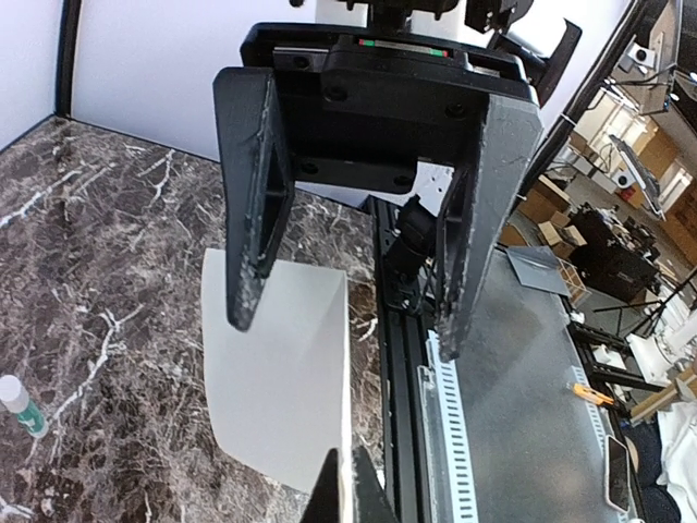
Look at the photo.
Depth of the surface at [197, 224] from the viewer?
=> 0.533 metres.
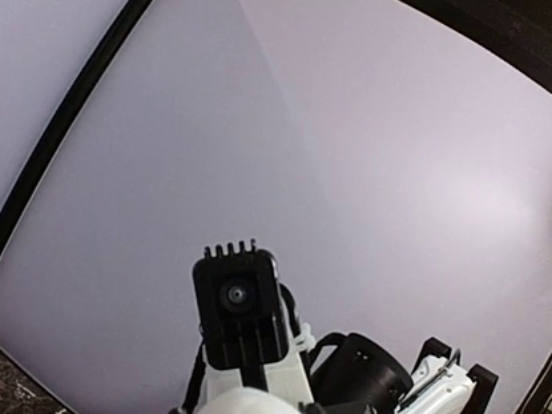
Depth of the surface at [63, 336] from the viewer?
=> 0.772 metres.
